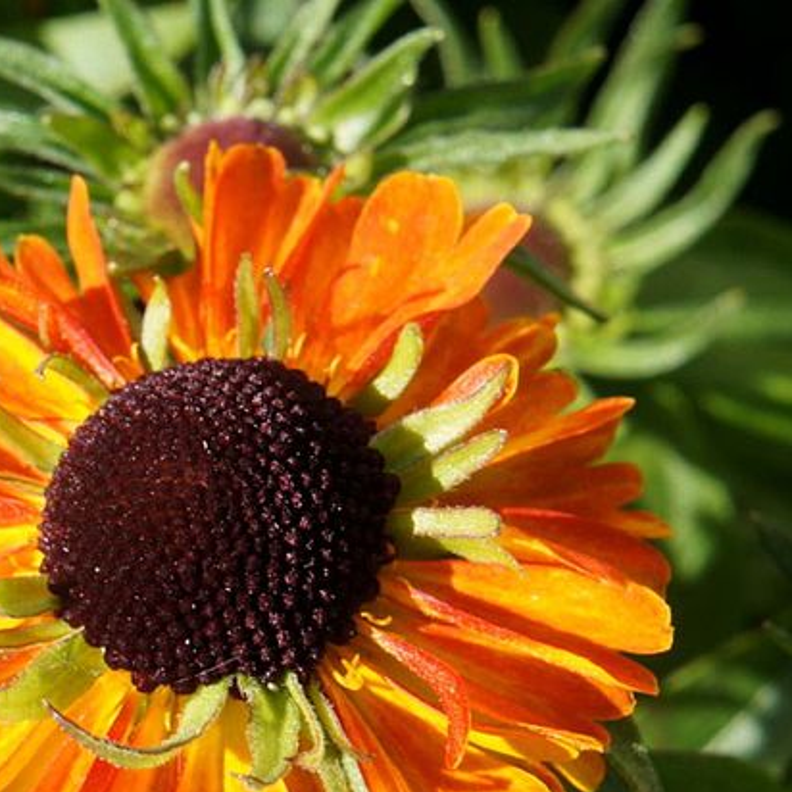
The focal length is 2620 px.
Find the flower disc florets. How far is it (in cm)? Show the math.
Position in the image: (218, 525)
Opposite edges: (52, 587), (379, 456)
Size in the image = √((379 - 52)² + (587 - 456)²) = 352 px
Real size ≈ 2.0 cm
Distance from the camera = focal length · real size / size in the image = 2620 · 2.0 / 352 = 14.9 cm
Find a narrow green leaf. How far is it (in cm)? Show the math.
Position in the image: (491, 147)
Opposite edges: (379, 156), (619, 139)
Size in the image = √((619 - 379)² + (156 - 139)²) = 241 px
Real size ≈ 1.6 cm
Distance from the camera = focal length · real size / size in the image = 2620 · 1.6 / 241 = 17.4 cm
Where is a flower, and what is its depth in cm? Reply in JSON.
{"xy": [245, 585], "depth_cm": 14.7}
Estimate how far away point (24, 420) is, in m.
0.16
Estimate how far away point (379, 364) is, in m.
0.15
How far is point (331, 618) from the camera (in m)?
0.15
